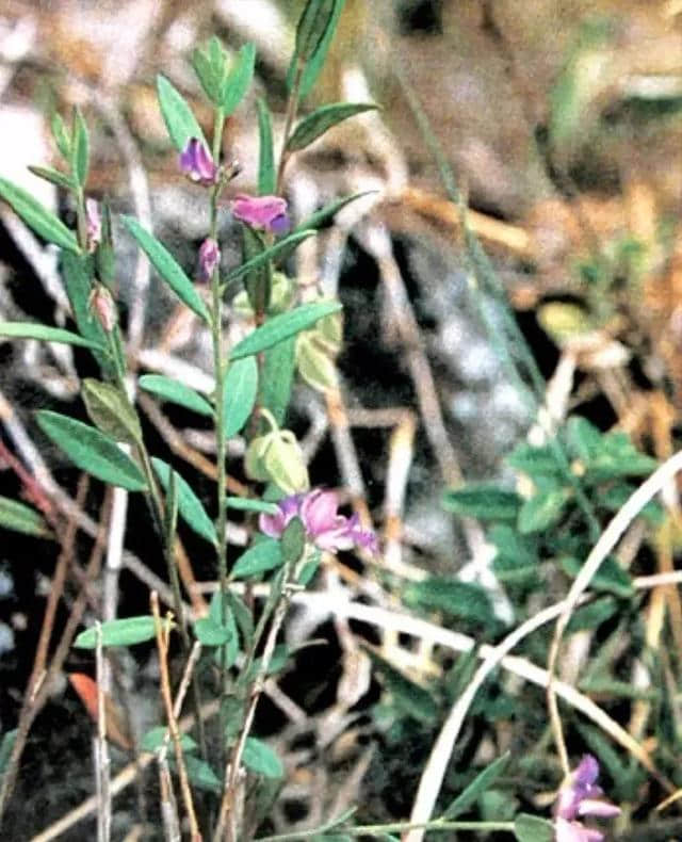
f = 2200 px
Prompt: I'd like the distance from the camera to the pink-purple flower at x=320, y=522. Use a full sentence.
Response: From the look of it, the pink-purple flower at x=320, y=522 is 0.314 m from the camera.

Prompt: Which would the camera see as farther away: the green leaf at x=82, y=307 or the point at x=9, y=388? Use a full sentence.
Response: Depth comparison of the green leaf at x=82, y=307 and the point at x=9, y=388: the farther is the point at x=9, y=388.

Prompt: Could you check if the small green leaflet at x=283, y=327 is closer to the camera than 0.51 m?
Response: Yes

